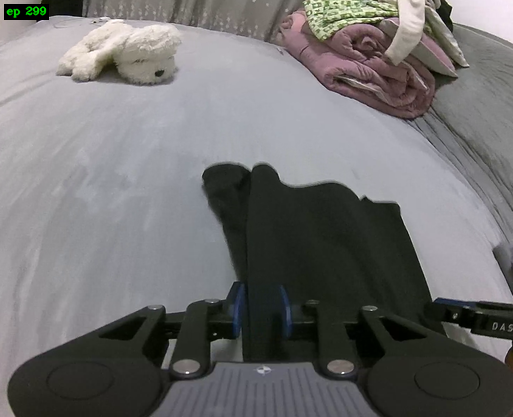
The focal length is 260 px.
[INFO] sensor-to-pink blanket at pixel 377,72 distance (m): 0.811
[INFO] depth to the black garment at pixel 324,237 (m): 0.249
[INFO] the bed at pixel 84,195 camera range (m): 0.214
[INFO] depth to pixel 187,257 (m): 0.210
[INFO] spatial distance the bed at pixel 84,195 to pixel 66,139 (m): 0.113
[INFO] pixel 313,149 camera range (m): 0.429
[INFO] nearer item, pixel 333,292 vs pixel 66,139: pixel 333,292
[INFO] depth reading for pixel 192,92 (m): 0.448
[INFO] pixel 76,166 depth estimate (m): 0.234
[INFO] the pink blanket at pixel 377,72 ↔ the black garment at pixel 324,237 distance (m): 0.869
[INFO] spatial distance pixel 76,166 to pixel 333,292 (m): 0.289
